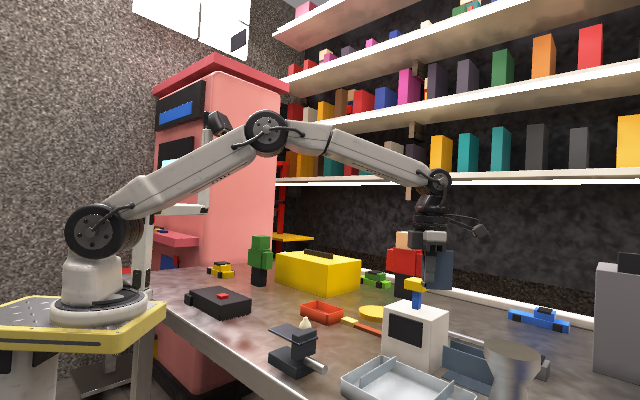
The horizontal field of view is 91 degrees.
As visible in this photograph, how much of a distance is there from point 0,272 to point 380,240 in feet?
8.059

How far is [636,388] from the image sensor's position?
0.733 metres

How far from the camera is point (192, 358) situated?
1.803 metres

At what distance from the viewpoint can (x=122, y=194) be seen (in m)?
0.501

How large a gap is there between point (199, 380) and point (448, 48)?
253.8 centimetres

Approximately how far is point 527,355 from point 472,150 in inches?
63.87

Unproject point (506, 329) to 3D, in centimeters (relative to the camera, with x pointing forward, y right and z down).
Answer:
(106.9, 63.3, 43.9)

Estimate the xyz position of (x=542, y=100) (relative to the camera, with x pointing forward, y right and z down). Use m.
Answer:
(1.701, 1.201, -0.537)

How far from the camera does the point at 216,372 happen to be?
1.852 metres

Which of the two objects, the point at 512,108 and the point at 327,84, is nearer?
the point at 512,108

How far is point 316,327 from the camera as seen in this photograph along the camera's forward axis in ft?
3.249

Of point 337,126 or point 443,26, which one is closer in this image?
point 443,26

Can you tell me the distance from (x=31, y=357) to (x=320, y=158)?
2436mm

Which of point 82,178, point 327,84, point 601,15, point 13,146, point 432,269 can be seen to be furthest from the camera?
point 327,84

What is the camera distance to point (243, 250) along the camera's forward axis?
1964 mm

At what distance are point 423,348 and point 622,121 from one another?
1553 millimetres

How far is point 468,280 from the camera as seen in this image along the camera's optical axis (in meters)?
2.433

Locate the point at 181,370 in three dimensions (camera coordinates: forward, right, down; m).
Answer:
(1.888, -0.830, 1.021)

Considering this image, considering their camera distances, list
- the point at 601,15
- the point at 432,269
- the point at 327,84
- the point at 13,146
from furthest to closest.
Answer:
the point at 327,84
the point at 13,146
the point at 601,15
the point at 432,269

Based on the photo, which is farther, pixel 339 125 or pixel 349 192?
pixel 349 192

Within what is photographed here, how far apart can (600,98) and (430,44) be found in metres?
0.964

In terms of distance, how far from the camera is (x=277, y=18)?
3.249 metres

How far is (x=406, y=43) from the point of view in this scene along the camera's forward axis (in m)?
2.031
